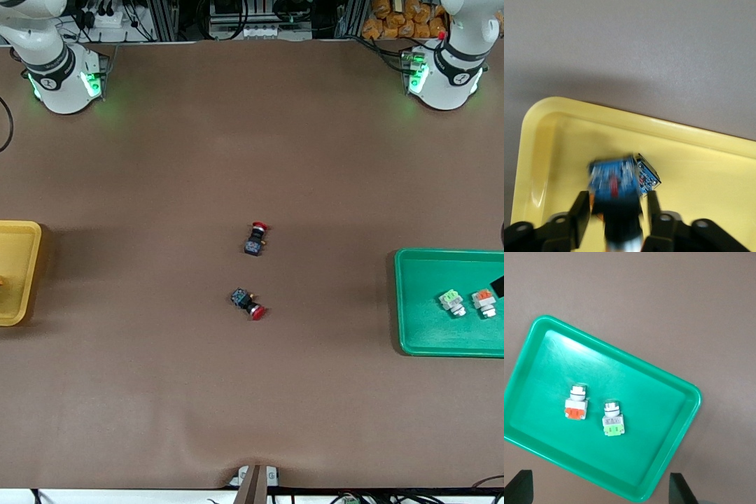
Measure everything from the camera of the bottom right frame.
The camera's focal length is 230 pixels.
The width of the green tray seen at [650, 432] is 33 centimeters.
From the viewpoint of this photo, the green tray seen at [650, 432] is 45 centimeters away.
